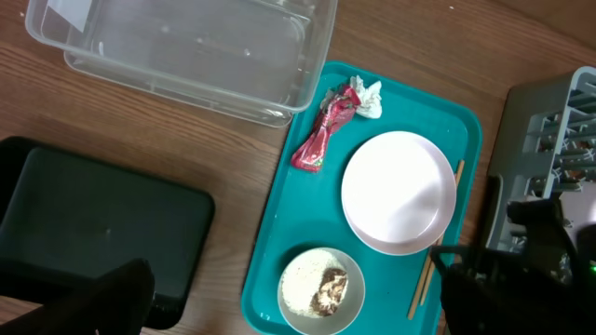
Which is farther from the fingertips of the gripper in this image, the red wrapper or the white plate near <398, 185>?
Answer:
the white plate
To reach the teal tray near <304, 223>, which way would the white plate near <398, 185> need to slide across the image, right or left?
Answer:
left
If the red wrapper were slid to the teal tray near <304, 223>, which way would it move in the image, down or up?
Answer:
down
